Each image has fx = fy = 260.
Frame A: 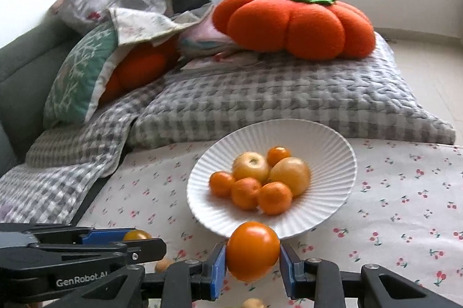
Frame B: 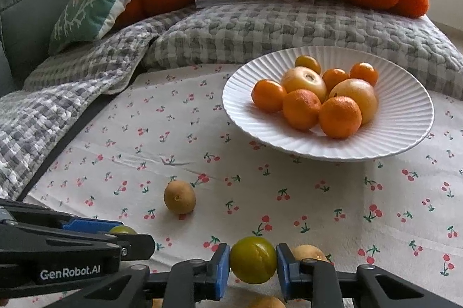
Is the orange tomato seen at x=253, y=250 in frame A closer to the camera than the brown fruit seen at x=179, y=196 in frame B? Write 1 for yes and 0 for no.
1

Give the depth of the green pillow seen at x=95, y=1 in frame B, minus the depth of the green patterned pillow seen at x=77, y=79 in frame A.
-12 centimetres

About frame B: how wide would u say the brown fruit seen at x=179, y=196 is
~3 centimetres

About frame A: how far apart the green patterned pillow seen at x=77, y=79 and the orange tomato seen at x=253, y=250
~62 centimetres

